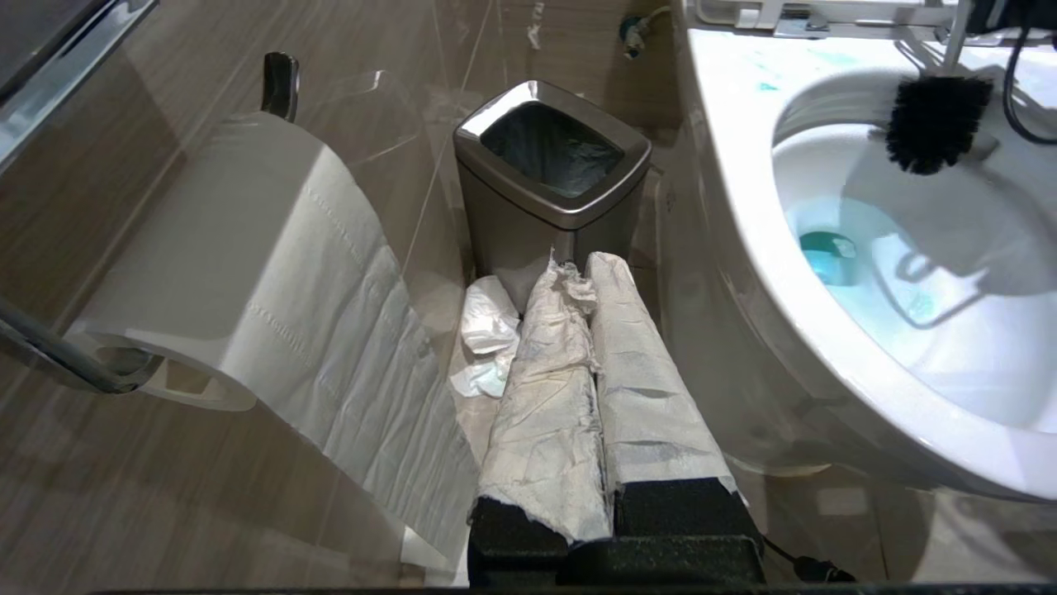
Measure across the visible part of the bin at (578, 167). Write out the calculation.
Real size ≈ 27.1 cm
Opposite edges: (469, 226), (641, 134)
Apparent size = √((641 - 469)² + (226 - 134)²) = 195 px
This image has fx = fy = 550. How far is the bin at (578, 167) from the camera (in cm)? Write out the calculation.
Depth = focal length × real size / apparent size = 550 × 27.1 / 195 = 76.4 cm
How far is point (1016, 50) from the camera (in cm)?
56.3
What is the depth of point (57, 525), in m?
0.228
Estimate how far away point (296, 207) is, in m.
0.215
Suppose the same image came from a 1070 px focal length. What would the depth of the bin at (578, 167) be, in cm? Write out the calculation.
Depth = focal length × real size / apparent size = 1070 × 27.1 / 195 = 148.7 cm
